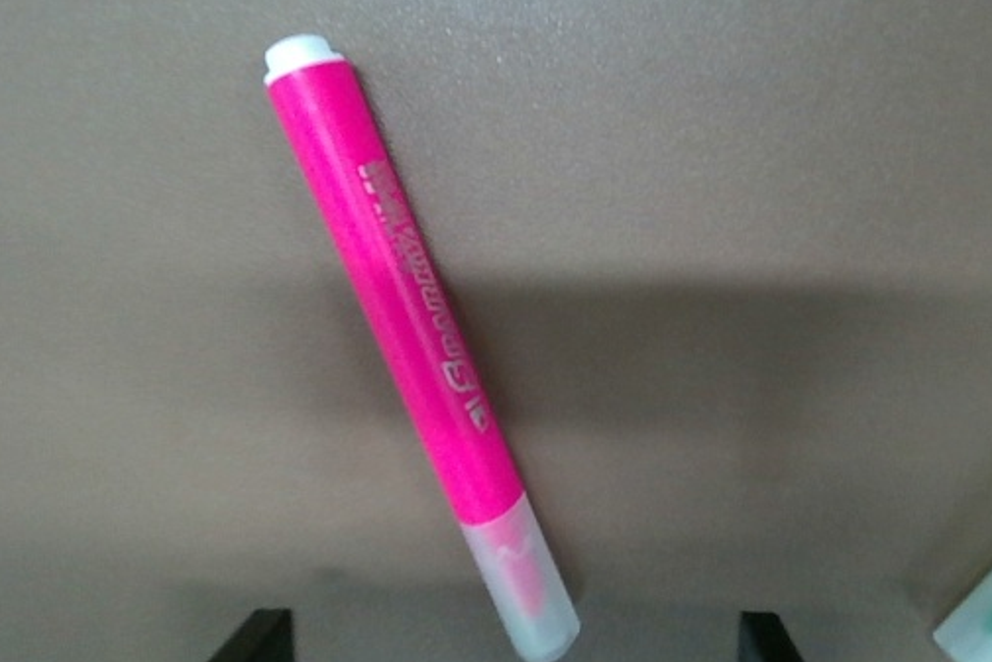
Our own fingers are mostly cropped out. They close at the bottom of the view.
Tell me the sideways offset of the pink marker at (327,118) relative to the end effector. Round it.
0.03 m left
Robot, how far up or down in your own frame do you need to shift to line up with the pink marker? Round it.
0.10 m up
